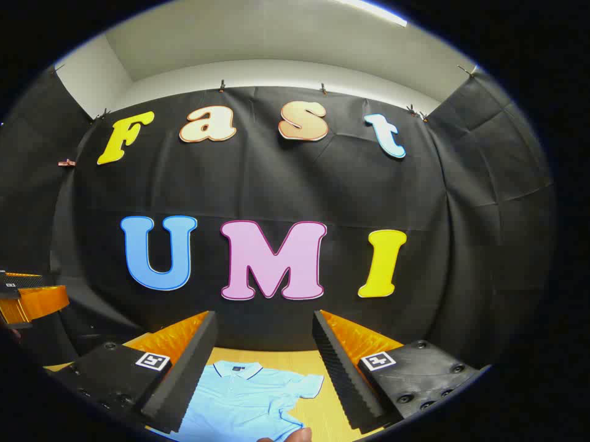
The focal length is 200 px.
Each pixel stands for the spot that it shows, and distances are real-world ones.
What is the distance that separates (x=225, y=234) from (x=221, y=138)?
42.0 cm

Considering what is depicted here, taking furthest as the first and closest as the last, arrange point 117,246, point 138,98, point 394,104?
point 394,104 > point 138,98 > point 117,246

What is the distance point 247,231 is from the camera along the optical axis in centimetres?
62.2

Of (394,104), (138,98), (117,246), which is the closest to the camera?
(117,246)

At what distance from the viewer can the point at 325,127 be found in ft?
2.468

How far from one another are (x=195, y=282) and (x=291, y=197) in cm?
46.9

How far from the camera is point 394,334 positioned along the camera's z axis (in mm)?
692

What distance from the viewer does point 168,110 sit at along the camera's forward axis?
0.615 metres

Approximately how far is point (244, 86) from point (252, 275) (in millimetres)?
1044

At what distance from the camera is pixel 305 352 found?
2.197 feet

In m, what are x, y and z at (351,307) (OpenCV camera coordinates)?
(0.228, 0.364, 0.663)

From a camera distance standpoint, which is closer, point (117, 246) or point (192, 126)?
point (117, 246)

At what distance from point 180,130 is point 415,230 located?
1095 millimetres

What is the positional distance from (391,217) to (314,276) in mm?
404

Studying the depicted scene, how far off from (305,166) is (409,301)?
2.573 feet

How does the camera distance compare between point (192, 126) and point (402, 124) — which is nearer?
point (192, 126)

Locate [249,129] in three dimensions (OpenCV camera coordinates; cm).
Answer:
(-16.6, -41.3, 68.5)

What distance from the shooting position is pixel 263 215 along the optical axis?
64.5 cm

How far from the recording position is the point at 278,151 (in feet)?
2.275

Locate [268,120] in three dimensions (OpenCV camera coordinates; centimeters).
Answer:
(-9.3, -47.3, 71.1)

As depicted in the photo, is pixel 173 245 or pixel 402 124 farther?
pixel 402 124

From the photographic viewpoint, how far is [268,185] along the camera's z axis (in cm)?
66.1

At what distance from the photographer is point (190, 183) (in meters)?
0.605
